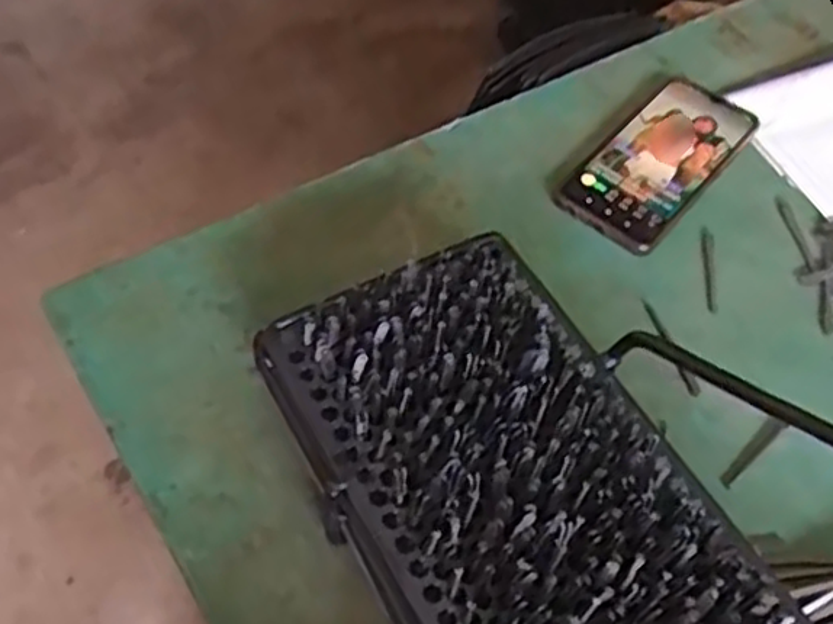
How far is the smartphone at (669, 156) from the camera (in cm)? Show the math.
Opposite edges: (718, 95), (596, 230)
Actual span parallel to the image plane ≈ 12.7 cm
Span in pixels = √((718 - 596)² + (230 - 95)²) = 182 px
Focal length ≈ 860 px
Distance from the camera = focal length × actual span / span in pixels = 860 × 12.7 / 182 = 60.0 cm
